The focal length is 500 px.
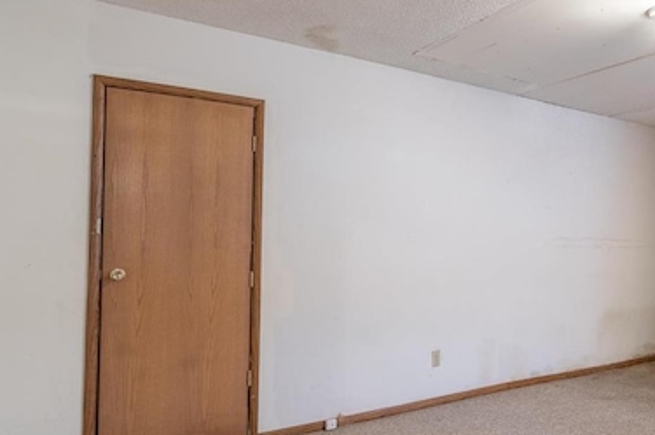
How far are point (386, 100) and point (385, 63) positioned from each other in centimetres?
25

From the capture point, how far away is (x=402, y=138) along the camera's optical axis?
11.7 ft

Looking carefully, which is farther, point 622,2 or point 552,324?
point 552,324

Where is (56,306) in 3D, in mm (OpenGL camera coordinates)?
(-1310, -446, -2754)

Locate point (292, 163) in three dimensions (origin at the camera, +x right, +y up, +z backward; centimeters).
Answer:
(-20, 34, -325)

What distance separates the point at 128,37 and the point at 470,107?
7.85 ft

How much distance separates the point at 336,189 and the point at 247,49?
3.32 ft

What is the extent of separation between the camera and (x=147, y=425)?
2.90 m

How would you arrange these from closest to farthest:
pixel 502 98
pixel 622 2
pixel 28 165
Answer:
pixel 622 2 < pixel 28 165 < pixel 502 98

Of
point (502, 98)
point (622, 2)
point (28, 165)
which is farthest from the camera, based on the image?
point (502, 98)

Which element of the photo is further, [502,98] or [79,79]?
[502,98]

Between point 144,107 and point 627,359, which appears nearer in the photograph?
point 144,107

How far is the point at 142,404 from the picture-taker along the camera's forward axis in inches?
114

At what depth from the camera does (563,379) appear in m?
4.13

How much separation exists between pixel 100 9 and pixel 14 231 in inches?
47.5

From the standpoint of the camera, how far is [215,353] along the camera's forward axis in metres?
3.04

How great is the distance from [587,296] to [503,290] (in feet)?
3.58

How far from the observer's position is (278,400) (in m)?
3.18

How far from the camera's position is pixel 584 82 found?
356 cm

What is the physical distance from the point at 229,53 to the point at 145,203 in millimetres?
1006

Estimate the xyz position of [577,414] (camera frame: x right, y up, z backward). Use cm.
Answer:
(180, -142, -329)

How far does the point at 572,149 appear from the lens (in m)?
4.33

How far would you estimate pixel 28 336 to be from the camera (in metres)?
2.71
